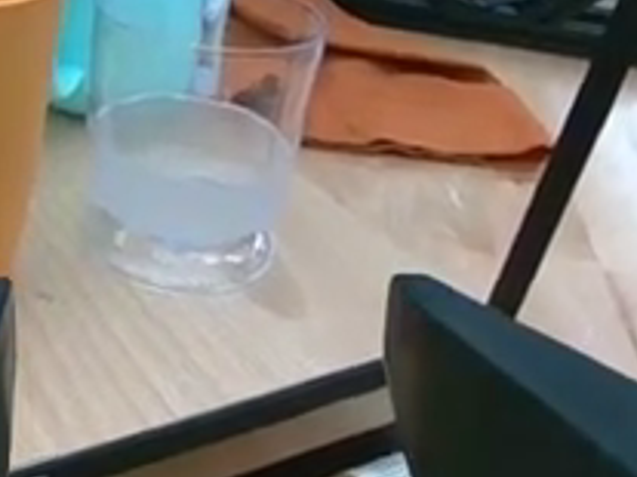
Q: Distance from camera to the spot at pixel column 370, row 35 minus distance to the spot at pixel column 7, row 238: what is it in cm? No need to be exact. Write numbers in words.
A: forty-three centimetres
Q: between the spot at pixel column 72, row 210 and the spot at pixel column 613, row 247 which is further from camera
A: the spot at pixel column 613, row 247
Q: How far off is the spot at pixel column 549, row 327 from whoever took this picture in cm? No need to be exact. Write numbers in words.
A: forty-four centimetres
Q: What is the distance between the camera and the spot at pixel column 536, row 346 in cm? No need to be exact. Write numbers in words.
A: nine centimetres
